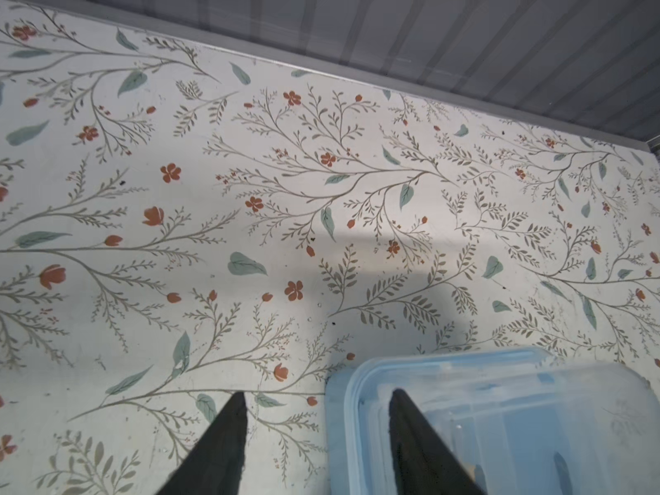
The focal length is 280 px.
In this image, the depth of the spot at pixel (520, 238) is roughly 33.3 centimetres.
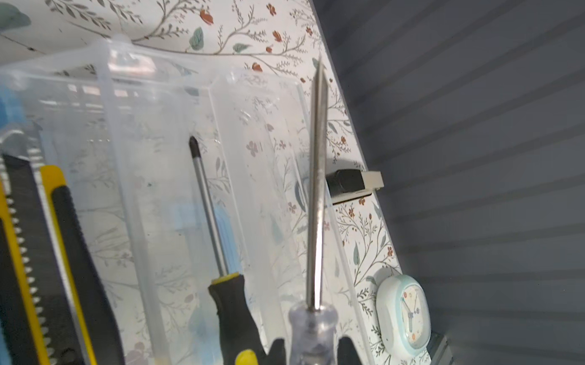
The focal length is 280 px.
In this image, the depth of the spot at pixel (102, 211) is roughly 22.6 centimetres.
